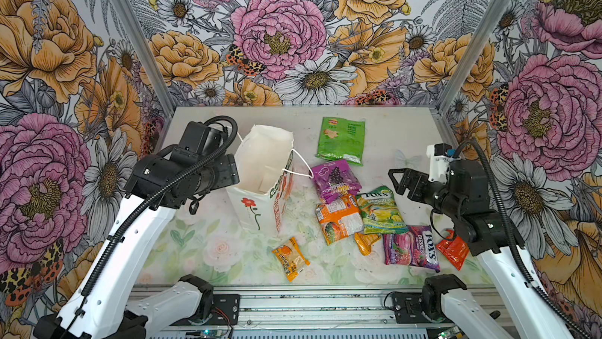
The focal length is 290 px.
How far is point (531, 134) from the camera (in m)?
0.818
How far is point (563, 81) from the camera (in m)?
0.721
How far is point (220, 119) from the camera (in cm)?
56.9
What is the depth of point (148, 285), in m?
0.795
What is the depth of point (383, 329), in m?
0.735
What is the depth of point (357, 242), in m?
0.858
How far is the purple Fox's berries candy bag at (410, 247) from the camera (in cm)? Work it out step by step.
Endpoints: (383, 247), (436, 247)
Real size: about 15.2 cm
Size in the image = 436 - 383 = 53 px
Depth = focal length * real size / size in the image = 290 * 15.2 / 53 = 83.2 cm
